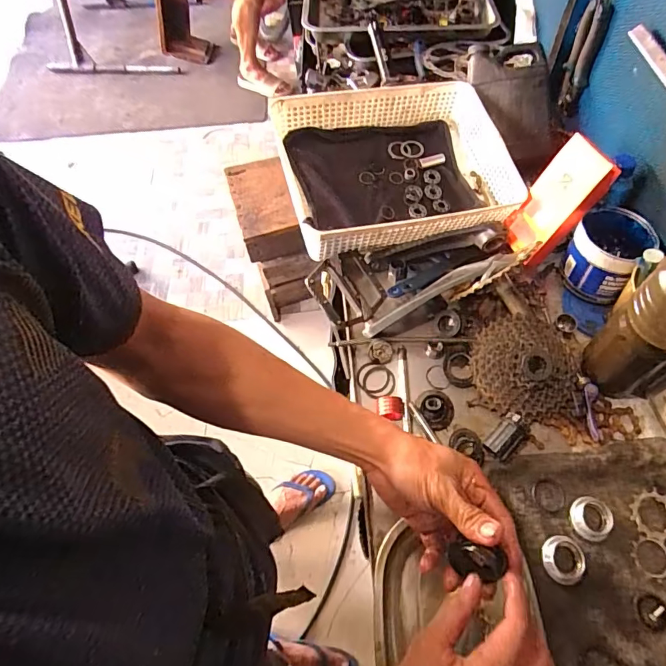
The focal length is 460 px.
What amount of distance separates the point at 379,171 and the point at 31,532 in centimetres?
60.9

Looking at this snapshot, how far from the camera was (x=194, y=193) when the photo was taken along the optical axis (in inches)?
75.05

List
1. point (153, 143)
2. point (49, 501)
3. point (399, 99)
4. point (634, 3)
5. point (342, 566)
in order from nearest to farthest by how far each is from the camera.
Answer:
point (49, 501) < point (634, 3) < point (399, 99) < point (342, 566) < point (153, 143)

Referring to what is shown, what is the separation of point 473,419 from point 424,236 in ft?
0.845

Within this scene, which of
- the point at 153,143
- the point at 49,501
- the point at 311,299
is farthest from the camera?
the point at 153,143

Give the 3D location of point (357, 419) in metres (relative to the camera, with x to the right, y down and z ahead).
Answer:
(0.027, 0.076, 0.434)

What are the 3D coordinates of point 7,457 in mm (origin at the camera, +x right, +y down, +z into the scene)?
(-140, 51, 234)

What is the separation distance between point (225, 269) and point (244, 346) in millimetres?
1384

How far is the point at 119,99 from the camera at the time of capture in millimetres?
2181

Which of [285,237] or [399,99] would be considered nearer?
[399,99]

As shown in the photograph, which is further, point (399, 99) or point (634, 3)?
point (399, 99)

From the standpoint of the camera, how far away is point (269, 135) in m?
1.995

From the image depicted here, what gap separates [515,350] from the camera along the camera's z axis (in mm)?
536

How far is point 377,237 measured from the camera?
606mm

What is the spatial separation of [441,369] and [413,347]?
48mm

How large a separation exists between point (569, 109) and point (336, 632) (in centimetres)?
126.6

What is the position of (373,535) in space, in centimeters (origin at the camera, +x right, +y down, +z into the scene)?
(4.9, 21.2, 52.0)

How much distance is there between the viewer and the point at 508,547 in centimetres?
39.2

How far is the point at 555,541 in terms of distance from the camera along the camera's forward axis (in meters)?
0.491

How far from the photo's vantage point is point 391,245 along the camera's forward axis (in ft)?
2.076

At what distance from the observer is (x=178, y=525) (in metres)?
0.347

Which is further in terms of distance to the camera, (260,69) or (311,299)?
(260,69)

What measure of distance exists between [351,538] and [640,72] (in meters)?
1.236
